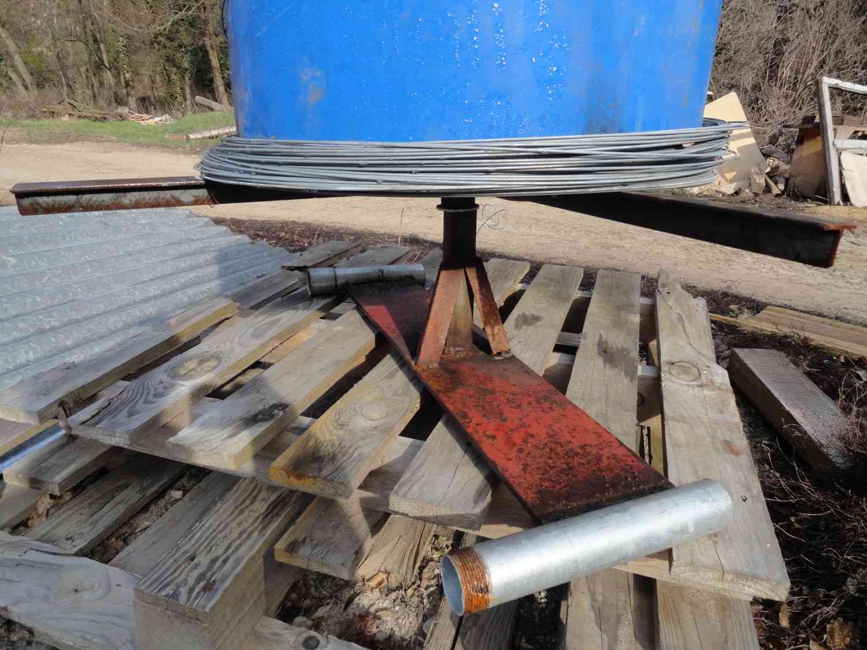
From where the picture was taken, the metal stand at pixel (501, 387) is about 35.5 in away.
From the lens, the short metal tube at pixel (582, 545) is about 24.3 in away.
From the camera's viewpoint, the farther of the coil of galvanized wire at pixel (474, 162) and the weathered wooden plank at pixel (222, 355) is the weathered wooden plank.
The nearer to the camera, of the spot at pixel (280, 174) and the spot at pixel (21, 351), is the spot at pixel (280, 174).
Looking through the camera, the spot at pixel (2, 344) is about 44.6 in away.
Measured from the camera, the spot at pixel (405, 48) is 26.7 in away.
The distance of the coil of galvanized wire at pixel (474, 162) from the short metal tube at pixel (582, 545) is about 15.3 in.
